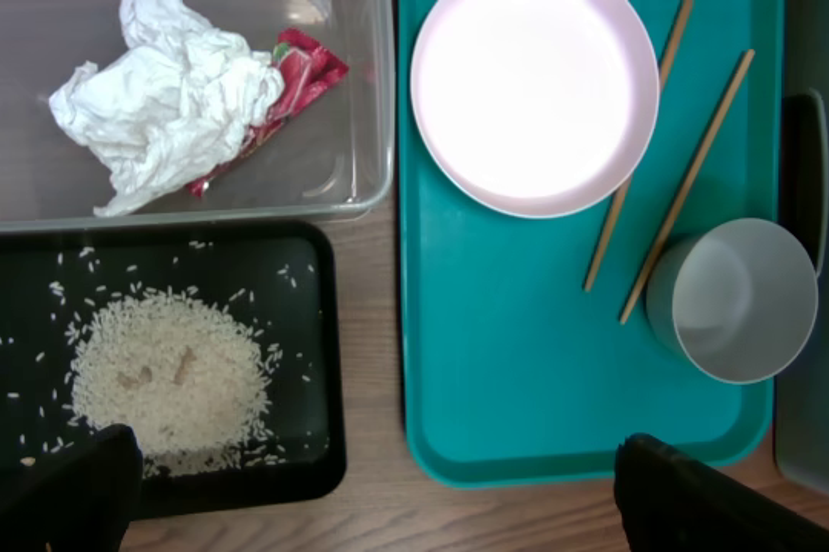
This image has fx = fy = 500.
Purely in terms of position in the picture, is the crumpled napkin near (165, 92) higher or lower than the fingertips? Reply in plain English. The crumpled napkin near (165, 92) is higher in the picture.
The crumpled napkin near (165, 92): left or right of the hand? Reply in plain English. From the hand's current position, the crumpled napkin near (165, 92) is to the left.
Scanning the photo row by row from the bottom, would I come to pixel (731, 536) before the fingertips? Yes.
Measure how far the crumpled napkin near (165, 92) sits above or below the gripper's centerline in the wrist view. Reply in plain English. The gripper's vertical error to the crumpled napkin near (165, 92), expressed in its own frame, is 0.040 m up.
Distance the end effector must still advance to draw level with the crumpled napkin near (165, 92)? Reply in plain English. Projected onto the approach axis, the distance from the fingertips to the crumpled napkin near (165, 92) comes to 0.250 m.
